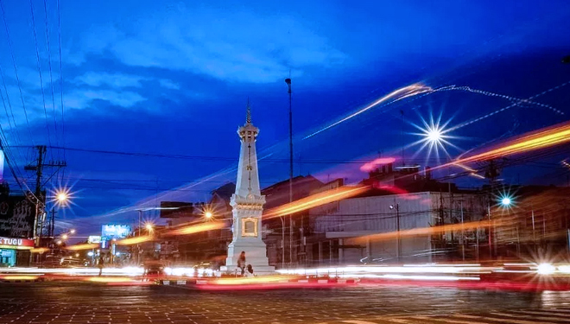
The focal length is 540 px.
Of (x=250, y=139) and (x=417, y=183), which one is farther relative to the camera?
(x=417, y=183)

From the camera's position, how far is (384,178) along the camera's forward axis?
5616cm

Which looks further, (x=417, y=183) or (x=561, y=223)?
(x=417, y=183)

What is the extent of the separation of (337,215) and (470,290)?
33.4 metres

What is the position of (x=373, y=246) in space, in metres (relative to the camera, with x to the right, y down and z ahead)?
(8.21, 7.84, 49.72)

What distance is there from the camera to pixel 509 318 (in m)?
10.5

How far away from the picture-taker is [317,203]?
56.2m

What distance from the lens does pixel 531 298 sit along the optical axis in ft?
52.7

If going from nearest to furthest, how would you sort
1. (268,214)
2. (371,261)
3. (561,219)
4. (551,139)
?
1. (551,139)
2. (561,219)
3. (371,261)
4. (268,214)

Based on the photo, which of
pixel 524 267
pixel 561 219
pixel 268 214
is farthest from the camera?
pixel 268 214

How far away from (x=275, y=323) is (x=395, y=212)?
40.3 meters

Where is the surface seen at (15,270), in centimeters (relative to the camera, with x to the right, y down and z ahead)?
(-2168, 874, 4309)

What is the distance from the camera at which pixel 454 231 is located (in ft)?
154

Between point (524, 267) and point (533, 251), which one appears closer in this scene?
point (524, 267)

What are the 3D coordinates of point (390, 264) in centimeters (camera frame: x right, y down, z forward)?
(843, 818, 4272)

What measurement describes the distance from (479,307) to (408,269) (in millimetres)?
20167

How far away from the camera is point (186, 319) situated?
36.0 feet

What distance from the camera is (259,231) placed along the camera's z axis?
1342 inches

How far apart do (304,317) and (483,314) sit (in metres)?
3.85

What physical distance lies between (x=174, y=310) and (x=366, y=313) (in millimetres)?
4592

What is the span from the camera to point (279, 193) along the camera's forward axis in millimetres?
65562

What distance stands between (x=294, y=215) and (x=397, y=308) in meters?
45.8

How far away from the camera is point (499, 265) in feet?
97.0
